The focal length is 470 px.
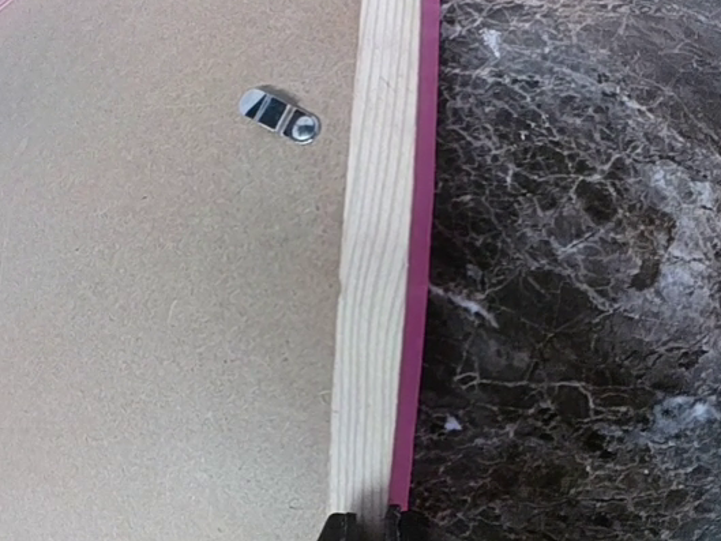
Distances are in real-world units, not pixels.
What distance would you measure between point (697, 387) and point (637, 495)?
0.029 meters

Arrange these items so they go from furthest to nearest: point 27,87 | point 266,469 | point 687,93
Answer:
1. point 27,87
2. point 266,469
3. point 687,93

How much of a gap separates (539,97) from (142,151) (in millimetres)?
118

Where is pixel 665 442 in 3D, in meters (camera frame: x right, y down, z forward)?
(0.071, 0.039, 0.087)

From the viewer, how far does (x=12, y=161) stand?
16.8cm

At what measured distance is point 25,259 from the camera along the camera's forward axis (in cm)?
15.9

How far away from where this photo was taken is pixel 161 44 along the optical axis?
0.456 feet

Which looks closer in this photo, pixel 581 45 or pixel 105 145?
pixel 581 45

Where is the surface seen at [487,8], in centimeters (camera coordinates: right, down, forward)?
(3.3, -6.9, 10.6)

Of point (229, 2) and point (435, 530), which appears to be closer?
point (435, 530)

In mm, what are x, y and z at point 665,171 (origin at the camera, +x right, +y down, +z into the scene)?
(70, -24, 90)

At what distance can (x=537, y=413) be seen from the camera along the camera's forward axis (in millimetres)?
98

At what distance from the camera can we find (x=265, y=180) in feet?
0.392

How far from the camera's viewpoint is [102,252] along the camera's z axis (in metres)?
0.141

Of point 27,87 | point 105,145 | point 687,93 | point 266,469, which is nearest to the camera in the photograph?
point 687,93

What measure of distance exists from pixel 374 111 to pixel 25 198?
155 millimetres

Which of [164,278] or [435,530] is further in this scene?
[164,278]

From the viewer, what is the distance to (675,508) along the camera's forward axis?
0.275 feet

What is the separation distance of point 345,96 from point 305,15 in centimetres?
3.2

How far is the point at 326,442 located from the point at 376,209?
0.057 meters

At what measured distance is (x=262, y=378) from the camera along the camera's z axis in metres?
0.115

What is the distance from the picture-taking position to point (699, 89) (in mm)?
86

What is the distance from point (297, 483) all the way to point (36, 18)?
24.5cm
